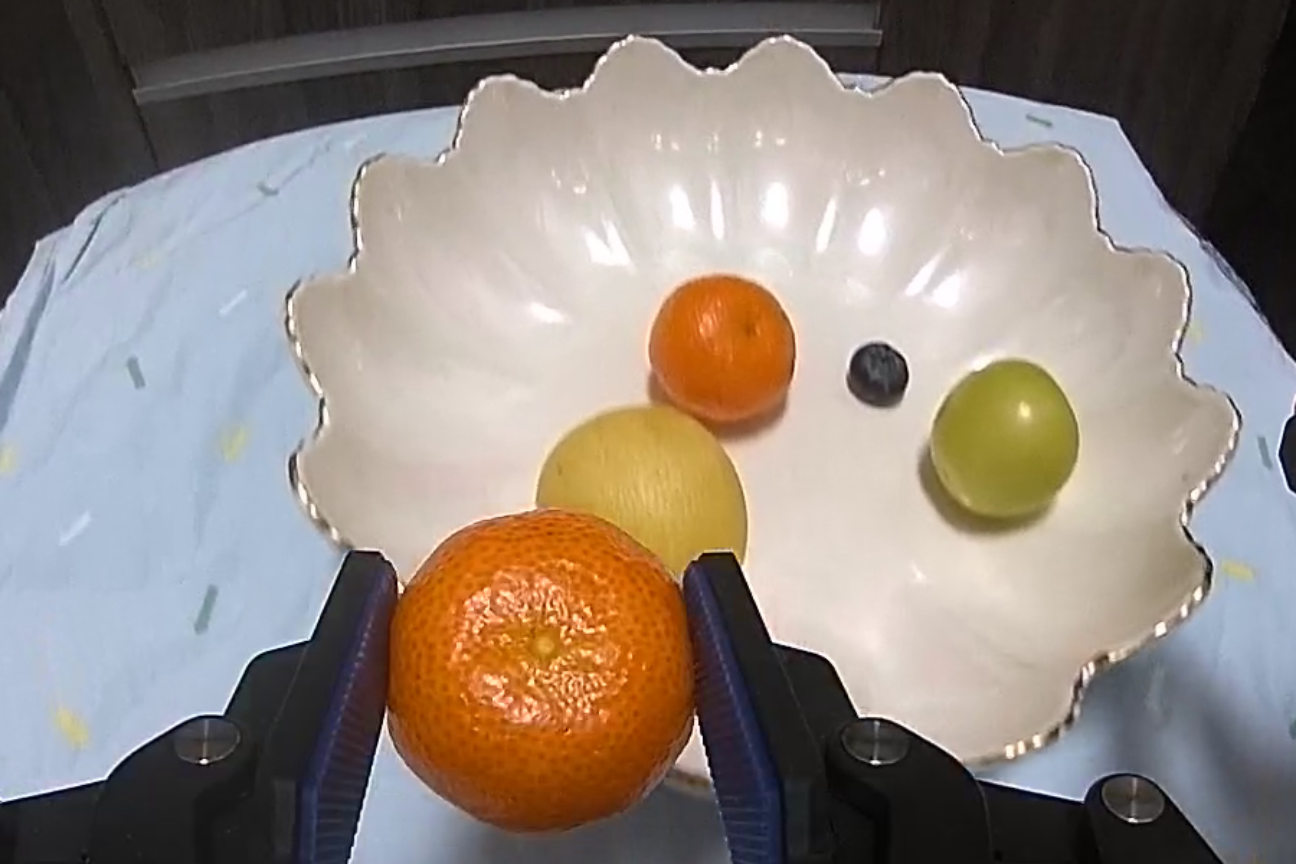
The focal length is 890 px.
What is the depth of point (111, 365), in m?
0.319
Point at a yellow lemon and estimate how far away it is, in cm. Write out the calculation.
Location: (666, 483)
Edge pixels: (563, 435), (748, 532)
Size in the image = √((748 - 563)² + (532 - 435)²) = 209 px
True size ≈ 5.3 cm
Depth = focal length · true size / size in the image = 890 · 5.3 / 209 = 22.6 cm
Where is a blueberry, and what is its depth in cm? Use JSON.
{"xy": [877, 370], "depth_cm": 28.0}
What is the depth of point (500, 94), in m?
0.314
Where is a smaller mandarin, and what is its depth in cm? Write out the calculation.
Location: (723, 349)
Edge pixels: (648, 352), (795, 352)
Size in the image = 795 - 648 = 147 px
True size ≈ 4.6 cm
Depth = focal length · true size / size in the image = 890 · 4.6 / 147 = 27.9 cm
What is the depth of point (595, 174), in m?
0.327
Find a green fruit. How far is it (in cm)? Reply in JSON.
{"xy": [1004, 439], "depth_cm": 22.7}
